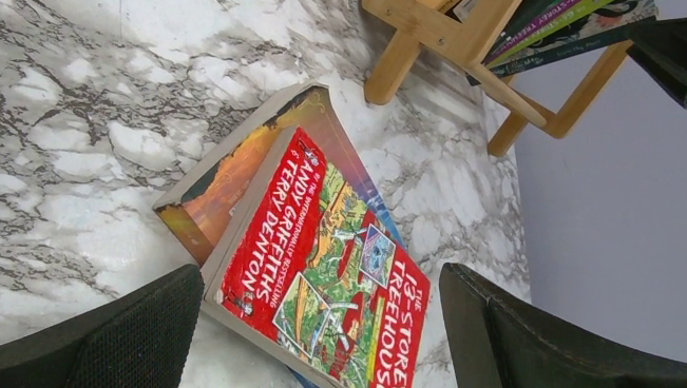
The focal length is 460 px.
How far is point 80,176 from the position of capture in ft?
0.75

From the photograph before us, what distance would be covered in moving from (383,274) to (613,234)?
0.60m

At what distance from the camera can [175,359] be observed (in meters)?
0.12

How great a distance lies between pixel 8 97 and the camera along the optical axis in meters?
0.21

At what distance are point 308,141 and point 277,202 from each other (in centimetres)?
5.3

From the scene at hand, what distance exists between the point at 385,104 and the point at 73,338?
0.43 meters

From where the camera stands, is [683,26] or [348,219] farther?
[683,26]

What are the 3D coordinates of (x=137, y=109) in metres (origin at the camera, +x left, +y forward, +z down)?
(0.116, 0.259, -0.048)

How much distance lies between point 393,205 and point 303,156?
0.19m

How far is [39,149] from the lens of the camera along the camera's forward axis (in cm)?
21.5

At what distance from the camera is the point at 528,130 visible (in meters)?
0.88

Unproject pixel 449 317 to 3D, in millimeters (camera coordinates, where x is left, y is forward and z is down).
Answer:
(-33, 140, 38)

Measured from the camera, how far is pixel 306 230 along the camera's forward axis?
0.29 m

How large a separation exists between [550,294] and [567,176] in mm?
216

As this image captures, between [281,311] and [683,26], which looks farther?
[683,26]

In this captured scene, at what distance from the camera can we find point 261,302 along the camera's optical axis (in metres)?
0.25

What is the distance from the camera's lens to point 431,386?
0.47 m

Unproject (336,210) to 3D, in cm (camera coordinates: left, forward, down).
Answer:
(0.5, 31.6, 1.2)

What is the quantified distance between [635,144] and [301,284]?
0.73 m

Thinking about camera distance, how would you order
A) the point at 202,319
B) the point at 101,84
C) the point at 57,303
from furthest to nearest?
the point at 202,319 > the point at 101,84 > the point at 57,303

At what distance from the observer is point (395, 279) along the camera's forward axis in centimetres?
36.1

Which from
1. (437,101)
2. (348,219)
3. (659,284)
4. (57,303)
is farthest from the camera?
(659,284)
